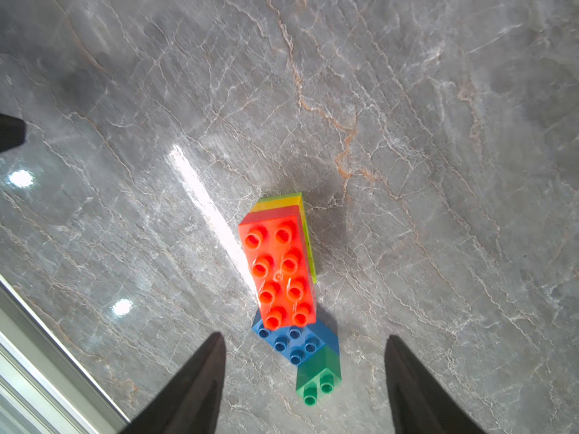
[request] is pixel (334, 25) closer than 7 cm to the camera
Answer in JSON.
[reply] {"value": false}
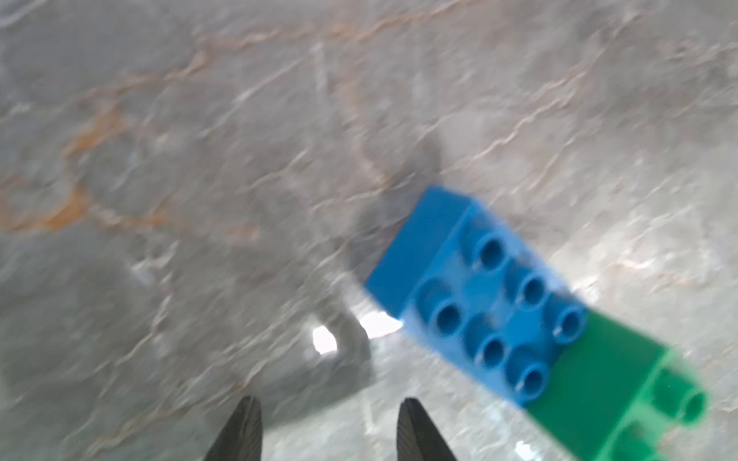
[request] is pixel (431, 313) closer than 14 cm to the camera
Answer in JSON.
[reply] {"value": true}
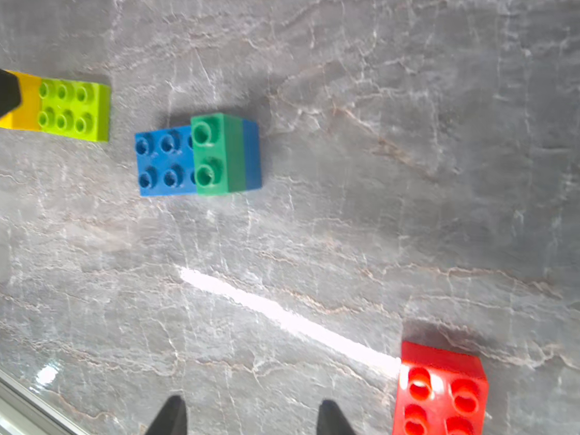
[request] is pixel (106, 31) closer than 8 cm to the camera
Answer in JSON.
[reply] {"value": false}
